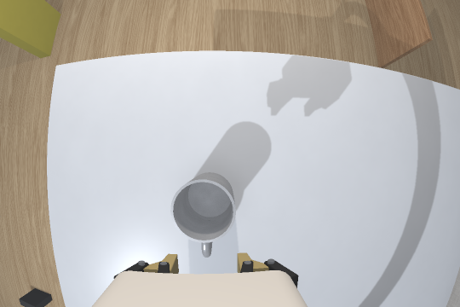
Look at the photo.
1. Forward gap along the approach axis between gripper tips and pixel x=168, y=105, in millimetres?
About 211 mm, forward only.
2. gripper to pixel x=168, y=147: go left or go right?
Hmm, left.
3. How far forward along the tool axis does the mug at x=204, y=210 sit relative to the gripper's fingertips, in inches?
About 8.0 in, forward only.
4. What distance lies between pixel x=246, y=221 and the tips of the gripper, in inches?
It measures 8.4 in.
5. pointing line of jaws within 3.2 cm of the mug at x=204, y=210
Yes
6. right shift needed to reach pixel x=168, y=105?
No
